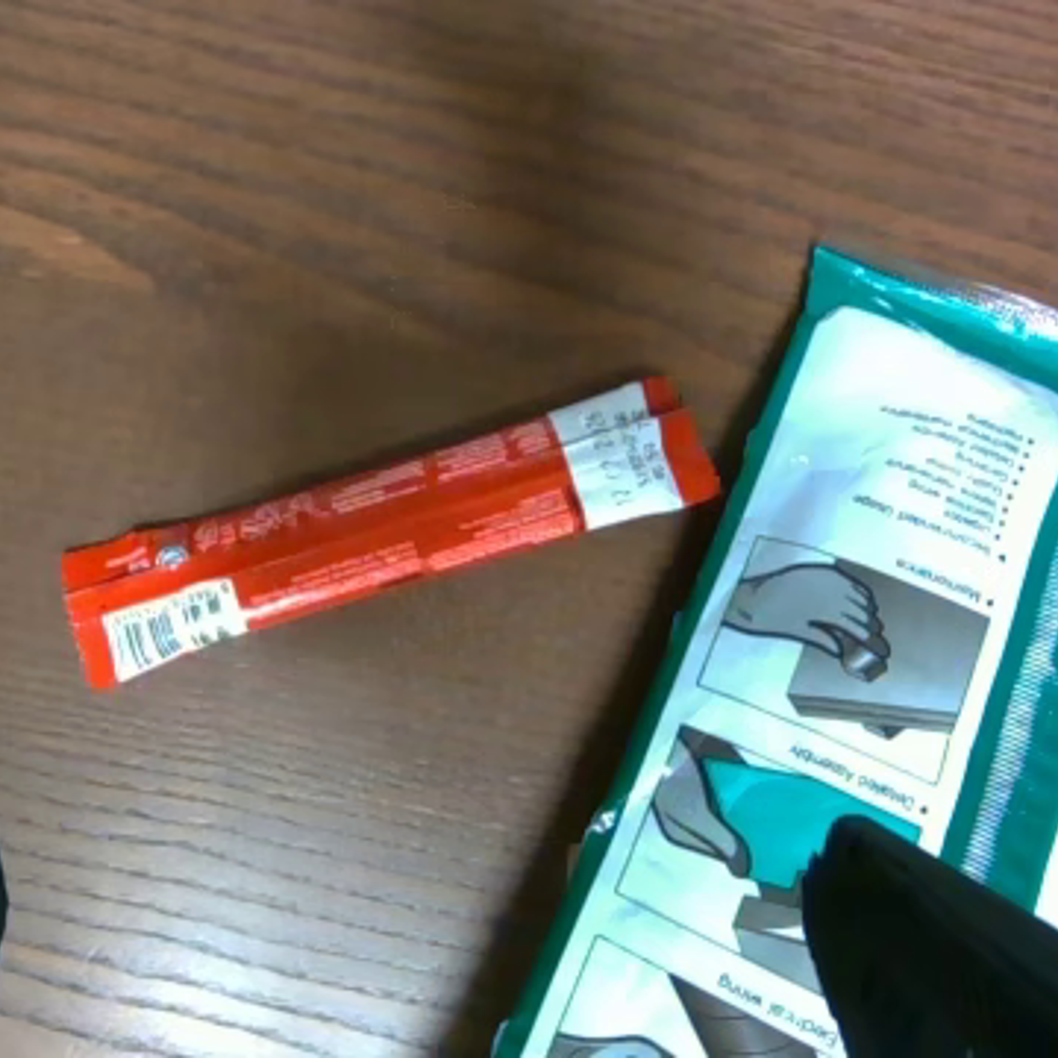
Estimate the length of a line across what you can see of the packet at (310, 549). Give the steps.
Real size ≈ 15.7 cm
Edges: (71, 624), (694, 430)
Apparent size = √((694 − 71)² + (624 − 430)²) = 653 px
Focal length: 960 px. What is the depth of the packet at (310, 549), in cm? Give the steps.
Depth = focal length × real size / apparent size = 960 × 15.7 / 653 = 23.1 cm
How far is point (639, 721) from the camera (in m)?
0.214
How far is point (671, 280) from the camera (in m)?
0.244
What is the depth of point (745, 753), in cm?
20.1
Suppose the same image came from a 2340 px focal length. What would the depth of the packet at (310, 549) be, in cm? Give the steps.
Depth = focal length × real size / apparent size = 2340 × 15.7 / 653 = 56.3 cm
